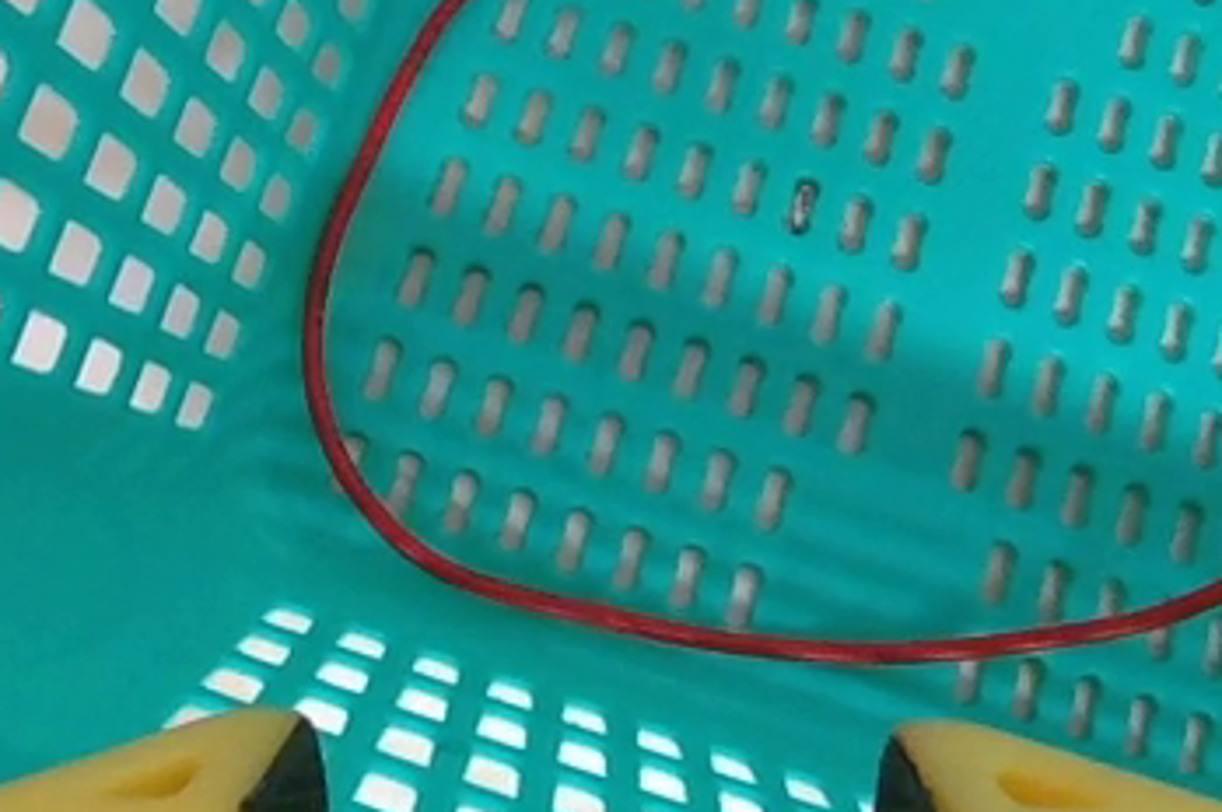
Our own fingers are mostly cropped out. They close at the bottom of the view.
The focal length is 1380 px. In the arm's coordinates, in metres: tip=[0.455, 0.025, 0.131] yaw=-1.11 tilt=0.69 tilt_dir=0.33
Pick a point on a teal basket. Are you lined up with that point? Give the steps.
Teal basket: pixel (905, 232)
Where the gripper would land if it went straight down: (523, 695)
Error right in the image ~ 0.061 m
Error up in the image ~ 0.071 m
Image right, in the arm's axes = (cos(yaw), sin(yaw)) = (cos(-1.11), sin(-1.11)) = (0.445, -0.896)
Image up, in the arm's axes = (-sin(yaw), cos(yaw)) = (0.896, 0.445)
Move = error right * image right + error up * image up = 0.061 * (0.445, -0.896) + 0.071 * (0.896, 0.445) = (0.091, -0.023) m
New position = tip + move = (0.455, 0.025) + (0.091, -0.023) = (0.546, 0.002) m
Length of the move = sqrt(0.091**2 + (-0.023)**2) = 0.094 m
Lined up (within 0.02 m)? 0.094 >= 0.02, so no
